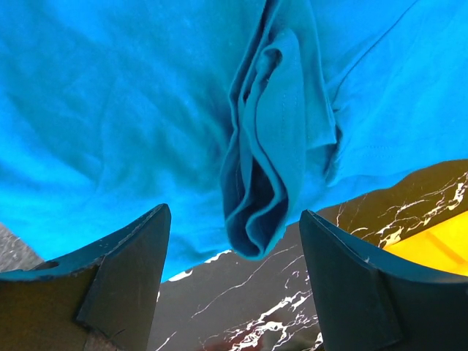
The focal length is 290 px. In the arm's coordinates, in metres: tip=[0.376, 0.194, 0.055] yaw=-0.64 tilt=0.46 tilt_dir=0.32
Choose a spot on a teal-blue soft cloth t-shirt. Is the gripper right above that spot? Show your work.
Teal-blue soft cloth t-shirt: pixel (110, 109)
Going straight down, the gripper lands at: (233, 216)
Gap right in the image: about -0.052 m
Gap up in the image: about 0.053 m
Image right, in the arm's axes = (cos(yaw), sin(yaw)) = (cos(-0.64), sin(-0.64)) = (0.802, -0.597)
Image up, in the arm's axes = (-sin(yaw), cos(yaw)) = (0.597, 0.802)
Move = gap right * image right + gap up * image up = -0.052 * (0.802, -0.597) + 0.053 * (0.597, 0.802) = (-0.010, 0.074) m
New position = tip + move = (0.376, 0.194) + (-0.010, 0.074) = (0.366, 0.268) m
Length of the move = sqrt((-0.010)^2 + 0.074^2) = 0.075 m
Lined up (within 0.02 m)? 0.075 >= 0.02, so no
